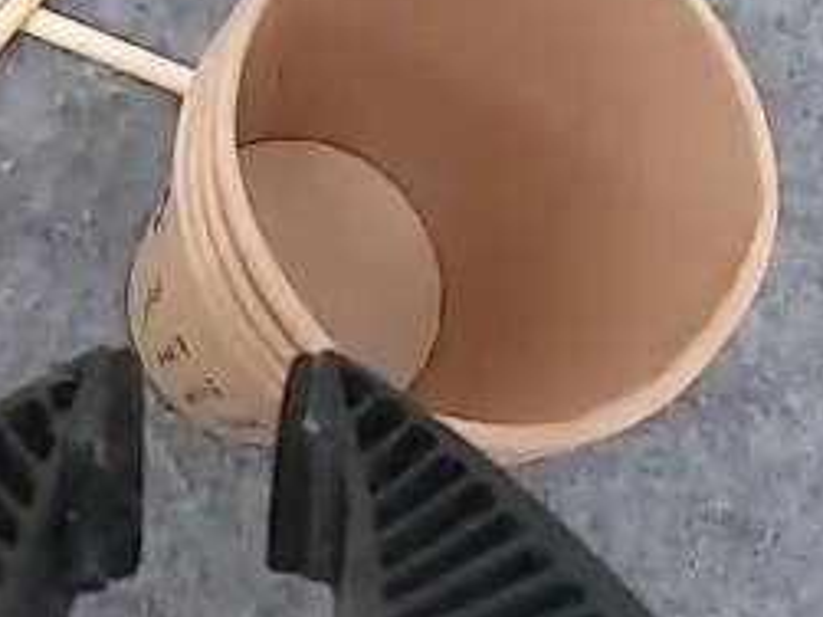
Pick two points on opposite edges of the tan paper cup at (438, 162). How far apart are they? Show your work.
True span ≈ 7.7 cm
Edge pixels: (178, 140), (776, 191)
Span in the image = sqrt((776 - 178)^2 + (191 - 140)^2) = 600 px
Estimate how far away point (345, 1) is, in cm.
22.0
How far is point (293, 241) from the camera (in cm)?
27.4
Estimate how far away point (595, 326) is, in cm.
21.6
